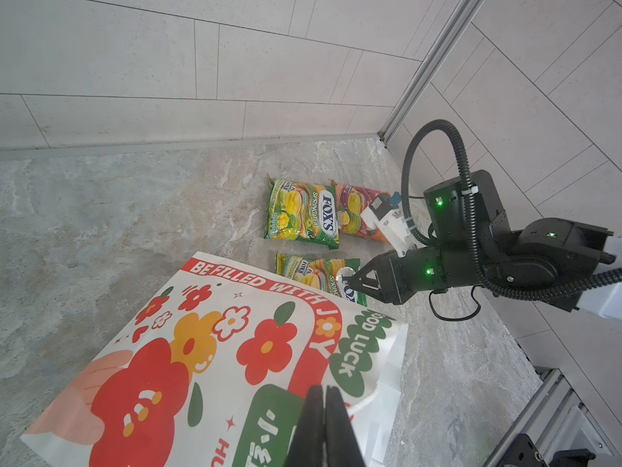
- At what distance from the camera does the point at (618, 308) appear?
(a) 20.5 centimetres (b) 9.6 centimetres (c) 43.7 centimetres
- a
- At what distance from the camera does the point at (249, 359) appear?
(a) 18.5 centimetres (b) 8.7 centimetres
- a
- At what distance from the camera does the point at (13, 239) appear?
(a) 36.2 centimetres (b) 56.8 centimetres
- a
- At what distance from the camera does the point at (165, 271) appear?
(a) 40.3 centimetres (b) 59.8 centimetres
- a
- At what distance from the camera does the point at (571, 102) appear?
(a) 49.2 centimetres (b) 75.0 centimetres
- a
